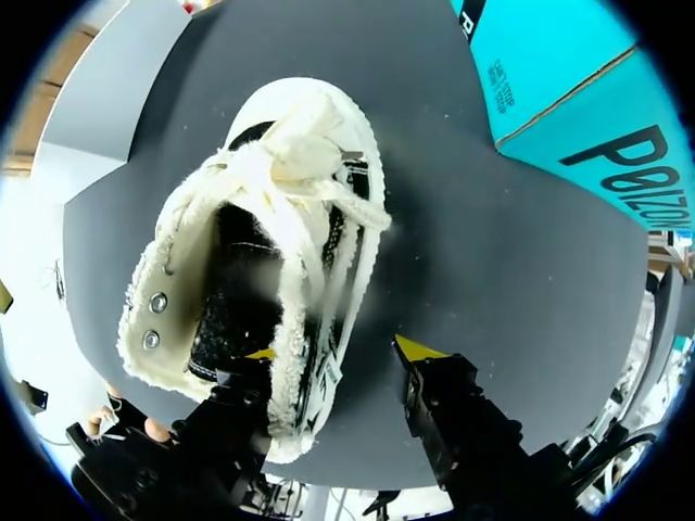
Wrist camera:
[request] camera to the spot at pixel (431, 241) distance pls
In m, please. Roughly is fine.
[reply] Roughly 0.14 metres
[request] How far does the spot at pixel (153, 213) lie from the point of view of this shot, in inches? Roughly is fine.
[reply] Roughly 6 inches
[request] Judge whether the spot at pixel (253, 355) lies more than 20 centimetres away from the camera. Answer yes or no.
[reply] No
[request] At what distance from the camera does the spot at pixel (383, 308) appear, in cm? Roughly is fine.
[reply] Roughly 15 centimetres
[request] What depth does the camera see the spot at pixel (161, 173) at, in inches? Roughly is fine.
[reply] Roughly 6 inches
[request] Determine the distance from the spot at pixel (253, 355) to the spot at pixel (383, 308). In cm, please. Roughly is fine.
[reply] Roughly 9 centimetres
